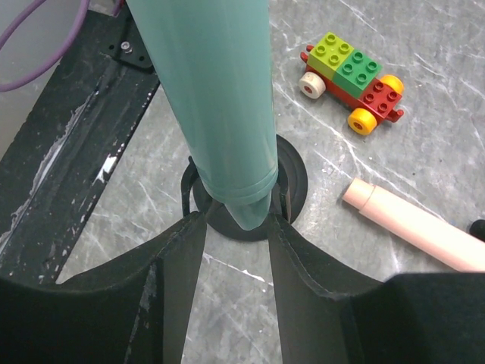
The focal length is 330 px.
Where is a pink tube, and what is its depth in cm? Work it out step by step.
Location: (436, 236)
Endpoints: (423, 250), (439, 219)
Span in pixels = √((439 - 423)² + (250 - 219)²) = 35 px
Physical span ≈ 3.1 cm
Distance from the camera = focal length · physical span / span in pixels = 330 · 3.1 / 35 = 29.2 cm
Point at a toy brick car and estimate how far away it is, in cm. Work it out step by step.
Location: (342, 71)
Endpoints: (307, 53), (397, 119)
Span in pixels = √((397 - 307)² + (119 - 53)²) = 112 px
Physical span ≈ 11.1 cm
Distance from the camera = focal length · physical span / span in pixels = 330 · 11.1 / 112 = 32.7 cm
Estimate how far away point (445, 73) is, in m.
0.356
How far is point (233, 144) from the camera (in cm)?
12.3
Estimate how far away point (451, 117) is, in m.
0.344
